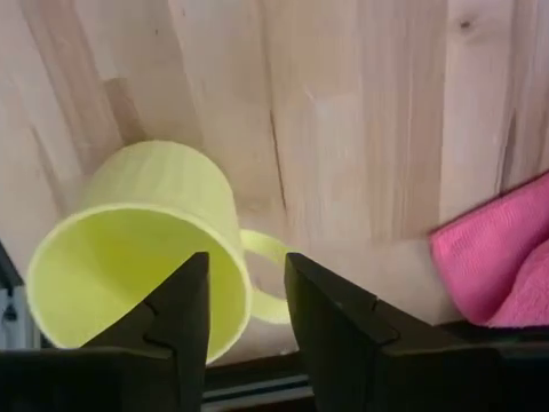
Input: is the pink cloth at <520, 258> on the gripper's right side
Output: Yep
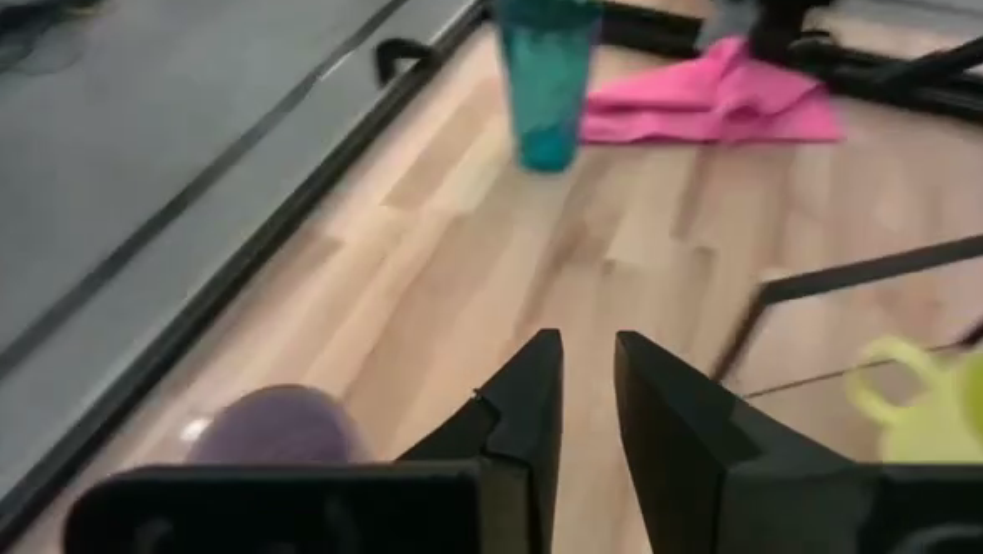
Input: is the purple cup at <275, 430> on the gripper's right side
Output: Nope
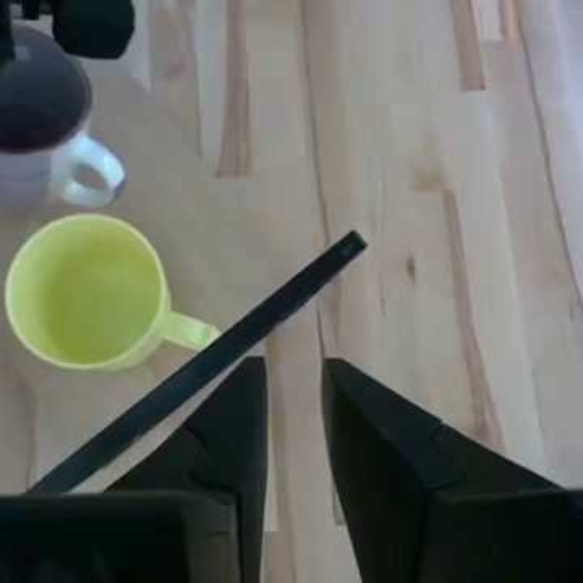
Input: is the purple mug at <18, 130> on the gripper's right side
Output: Nope
